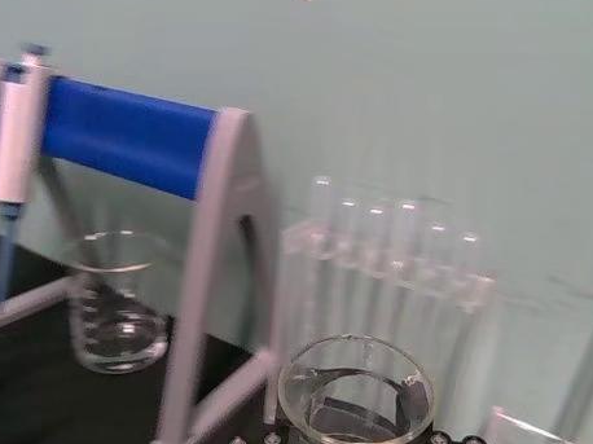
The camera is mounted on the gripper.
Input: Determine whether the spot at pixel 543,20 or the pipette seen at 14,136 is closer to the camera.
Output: the spot at pixel 543,20
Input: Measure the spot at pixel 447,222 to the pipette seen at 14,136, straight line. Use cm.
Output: roughly 37.1 cm
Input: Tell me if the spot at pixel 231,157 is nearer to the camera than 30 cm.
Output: no
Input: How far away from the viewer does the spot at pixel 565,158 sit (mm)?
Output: roughly 337 mm
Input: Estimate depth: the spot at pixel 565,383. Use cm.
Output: roughly 37.7 cm
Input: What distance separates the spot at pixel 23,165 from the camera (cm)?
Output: roughly 45.7 cm
